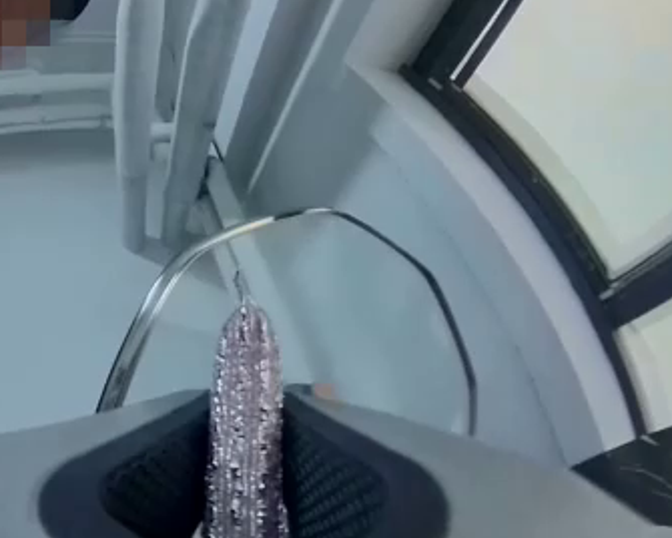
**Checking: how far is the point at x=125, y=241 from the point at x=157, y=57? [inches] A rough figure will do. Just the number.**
35

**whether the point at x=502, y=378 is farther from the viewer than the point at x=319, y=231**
No

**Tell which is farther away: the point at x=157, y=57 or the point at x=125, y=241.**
point at x=125, y=241

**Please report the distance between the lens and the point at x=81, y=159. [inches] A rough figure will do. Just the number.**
49

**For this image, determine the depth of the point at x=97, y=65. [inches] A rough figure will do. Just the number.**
41

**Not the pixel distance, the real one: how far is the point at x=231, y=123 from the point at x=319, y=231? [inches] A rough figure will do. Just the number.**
21

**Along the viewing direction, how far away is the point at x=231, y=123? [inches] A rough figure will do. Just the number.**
39

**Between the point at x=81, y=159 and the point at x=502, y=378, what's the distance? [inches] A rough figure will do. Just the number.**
82

